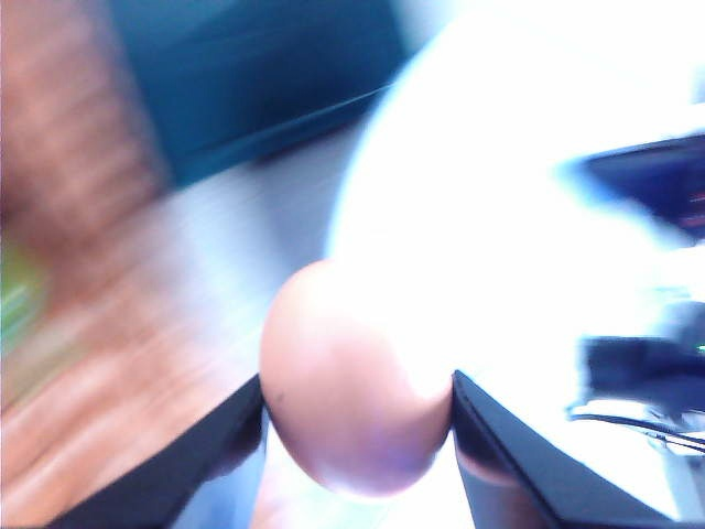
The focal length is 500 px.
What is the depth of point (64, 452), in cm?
19.2
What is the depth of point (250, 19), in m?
0.256
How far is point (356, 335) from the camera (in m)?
0.107
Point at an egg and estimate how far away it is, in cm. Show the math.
Pixel: (356, 391)
Endpoints: (304, 268), (402, 490)
Span in pixels = sqrt((402 - 304)^2 + (490 - 268)^2) = 243 px
True span ≈ 5.6 cm
Depth = focal length * true span / span in pixels = 500 * 5.6 / 243 = 11.5 cm
